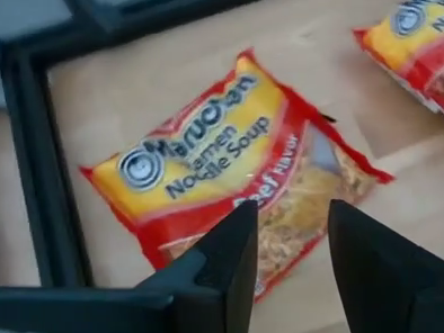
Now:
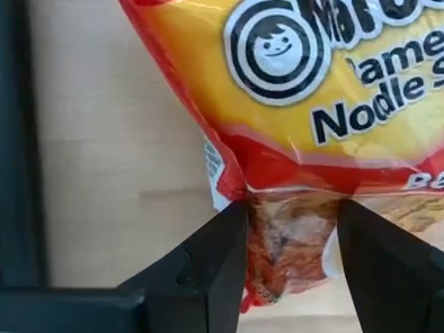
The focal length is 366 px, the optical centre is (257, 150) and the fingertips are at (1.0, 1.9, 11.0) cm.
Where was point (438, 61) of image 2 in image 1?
[228, 146]
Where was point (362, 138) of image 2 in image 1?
[196, 191]
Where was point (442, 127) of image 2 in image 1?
[247, 174]
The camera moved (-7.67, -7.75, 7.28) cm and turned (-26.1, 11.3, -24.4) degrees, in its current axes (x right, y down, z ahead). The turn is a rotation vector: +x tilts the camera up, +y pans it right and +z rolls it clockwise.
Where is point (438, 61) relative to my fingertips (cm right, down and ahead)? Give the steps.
Same point in image 1: (228, 146)
Lens distortion: small
Without the rotation = (228, 146) rotated by (26.1, -11.3, 24.4) degrees = (190, -65)
Parallax in x = 190 - 438 = -248 px
Pixels from centre = 190 - 257 = -67 px
Depth = (focal length * move right - pixels from centre * move ahead) / parallax = (366 * (-7.67) - (-67) * 7.28) / (-248) = (-2807.22 - (-487.76)) / (-248) = -2319.46 / (-248) = 9.4 cm
Right of the camera = (x - centre x) * depth / focal length = (438 - 257) * 9.4 / 366 = 4.6 cm
Down from the camera = (y - centre y) * depth / focal length = (61 - 150) * 9.4 / 366 = -2.3 cm
From the fingertips = (right, down, depth) - fingertips = (4.6, -2.3, 9.4) - (1.0, 1.9, 11.0) = (3.6, -4.2, -1.6) cm
Would the fingertips close on that exact spot? no
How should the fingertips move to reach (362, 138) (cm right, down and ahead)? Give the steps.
Same point in image 1: (196, 191)
Lens distortion: small
Without the rotation = (196, 191) rotated by (26.1, -11.3, 24.4) degrees = (137, -30)
Parallax in x = 137 - 362 = -225 px
Pixels from centre = 137 - 257 = -120 px
Depth = (focal length * move right - pixels from centre * move ahead) / parallax = (366 * (-7.67) - (-120) * 7.28) / (-225) = (-2807.22 - (-873.6)) / (-225) = -1933.62 / (-225) = 8.6 cm
Right of the camera = (x - centre x) * depth / focal length = (362 - 257) * 8.6 / 366 = 2.5 cm
Down from the camera = (y - centre y) * depth / focal length = (138 - 150) * 8.6 / 366 = -0.3 cm
From the fingertips = (right, down, depth) - fingertips = (2.5, -0.3, 8.6) - (1.0, 1.9, 11.0) = (1.5, -2.2, -2.4) cm
Would the fingertips close on that exact spot? no
